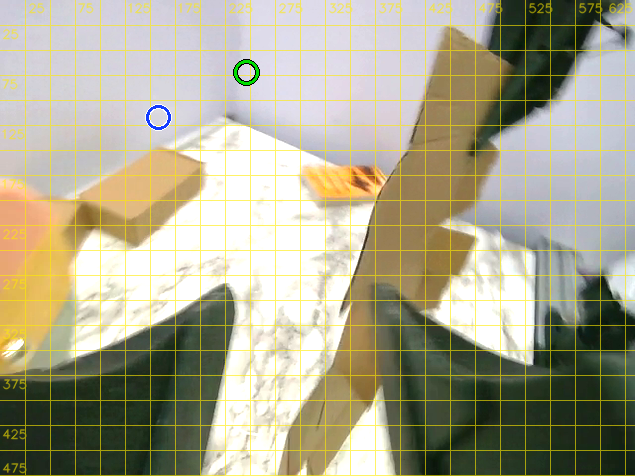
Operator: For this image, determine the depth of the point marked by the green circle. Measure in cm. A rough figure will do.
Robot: 87 cm
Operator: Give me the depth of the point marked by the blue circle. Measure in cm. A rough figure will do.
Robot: 71 cm
